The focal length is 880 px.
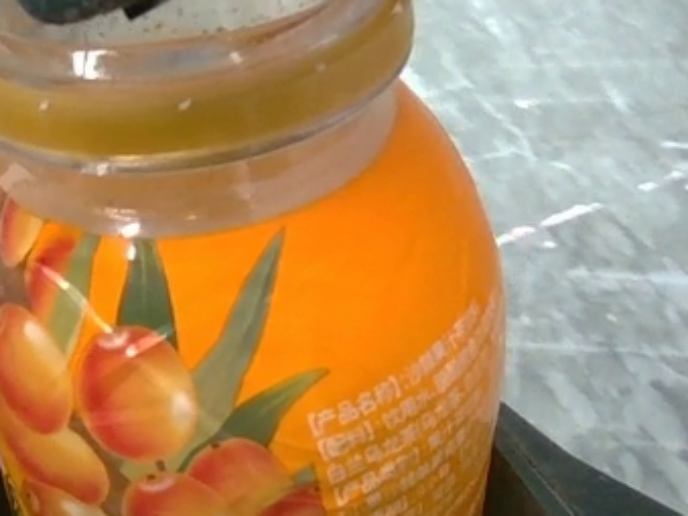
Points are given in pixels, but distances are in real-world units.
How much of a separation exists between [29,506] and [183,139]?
4.3 centimetres

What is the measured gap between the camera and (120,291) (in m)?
0.071

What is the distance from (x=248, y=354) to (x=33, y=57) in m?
0.028

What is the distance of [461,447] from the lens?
0.090m

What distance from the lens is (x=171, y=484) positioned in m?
0.075

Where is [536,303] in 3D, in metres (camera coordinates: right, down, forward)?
(0.075, 0.018, 0.351)

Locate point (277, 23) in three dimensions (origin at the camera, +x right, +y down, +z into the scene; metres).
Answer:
(-0.005, -0.017, 0.065)

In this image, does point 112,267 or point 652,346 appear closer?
point 112,267

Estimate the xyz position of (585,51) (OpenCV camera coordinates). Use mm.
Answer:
(98, -84, 368)

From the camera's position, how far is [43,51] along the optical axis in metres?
0.064

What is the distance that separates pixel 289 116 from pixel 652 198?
1.026 ft

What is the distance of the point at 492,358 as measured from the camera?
9.3cm

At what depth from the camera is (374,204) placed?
0.078 metres

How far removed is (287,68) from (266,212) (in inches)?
0.47

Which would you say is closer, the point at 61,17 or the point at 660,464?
the point at 61,17

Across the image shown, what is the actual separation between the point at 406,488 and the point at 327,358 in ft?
0.060

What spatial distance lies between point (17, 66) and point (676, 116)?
0.336 metres

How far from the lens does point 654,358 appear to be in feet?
1.126

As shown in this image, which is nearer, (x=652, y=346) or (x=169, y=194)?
(x=169, y=194)

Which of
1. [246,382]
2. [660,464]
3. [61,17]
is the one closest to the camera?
[61,17]

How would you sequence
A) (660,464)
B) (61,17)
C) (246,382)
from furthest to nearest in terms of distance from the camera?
(660,464) → (246,382) → (61,17)

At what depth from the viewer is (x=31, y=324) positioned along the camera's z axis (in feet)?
0.241

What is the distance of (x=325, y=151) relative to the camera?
0.073m
